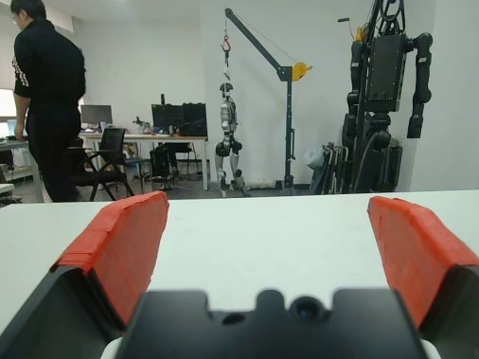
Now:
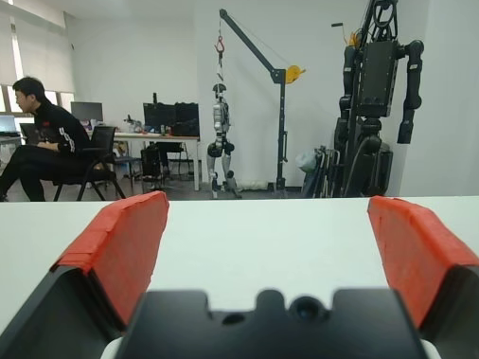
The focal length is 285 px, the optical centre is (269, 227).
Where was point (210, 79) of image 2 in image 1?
[217, 79]
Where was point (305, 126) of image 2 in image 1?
[312, 123]
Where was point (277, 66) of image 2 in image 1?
[284, 64]
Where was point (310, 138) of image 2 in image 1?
[317, 135]
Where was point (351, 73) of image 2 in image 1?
[359, 68]
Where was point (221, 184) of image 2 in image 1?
[229, 183]
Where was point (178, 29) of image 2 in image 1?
[184, 30]
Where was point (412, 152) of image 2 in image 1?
[422, 146]
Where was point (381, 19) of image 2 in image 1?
[389, 13]
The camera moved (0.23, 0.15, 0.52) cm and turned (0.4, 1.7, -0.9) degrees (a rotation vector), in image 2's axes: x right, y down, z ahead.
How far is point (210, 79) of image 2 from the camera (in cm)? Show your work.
In image 1: (217, 79)
Lens distortion: small
Without the rotation = (217, 79) rotated by (-0.4, -1.7, 0.9) degrees = (211, 80)
Disparity in x = 211 − 210 = 1 px, too small to triangulate
Estimated depth ≈ 331.3 cm
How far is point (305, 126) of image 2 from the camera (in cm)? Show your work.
In image 1: (312, 123)
Lens distortion: small
Without the rotation = (312, 123) rotated by (-0.4, -1.7, 0.9) degrees = (305, 126)
Disparity in x = 305 − 305 = 0 px, too small to triangulate
Estimated depth ≈ 354.3 cm
